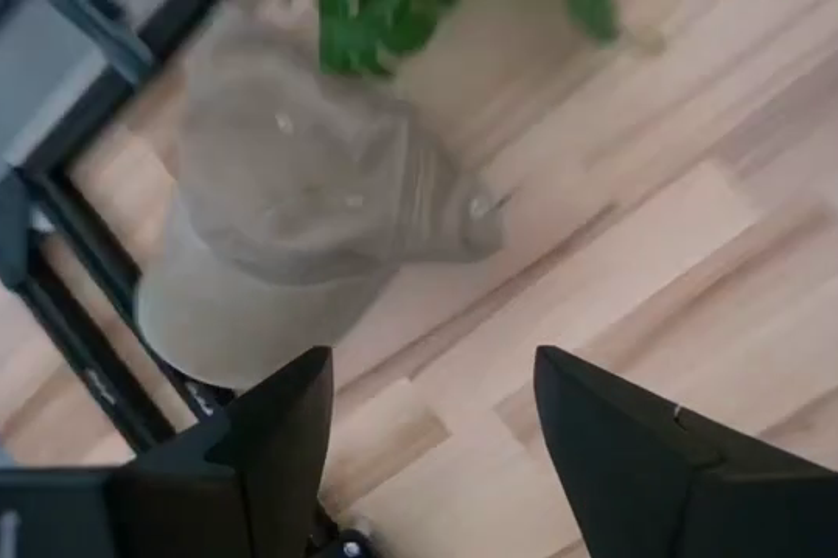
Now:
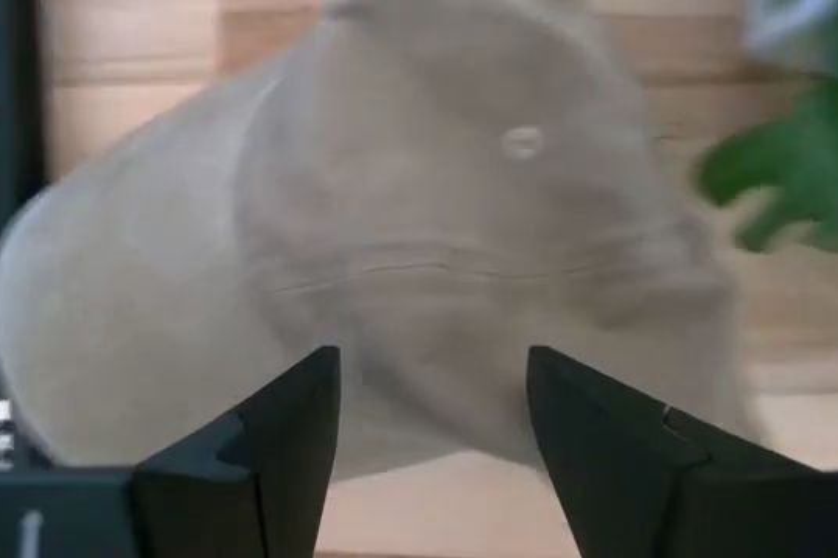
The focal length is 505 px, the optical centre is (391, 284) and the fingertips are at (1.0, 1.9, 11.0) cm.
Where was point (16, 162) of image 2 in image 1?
[119, 269]
